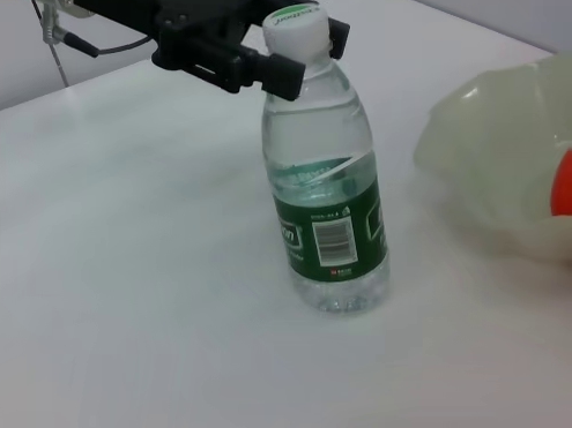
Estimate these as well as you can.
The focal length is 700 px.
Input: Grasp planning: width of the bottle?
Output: Roughly 2.3 inches
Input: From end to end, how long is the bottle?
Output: Roughly 7.0 inches
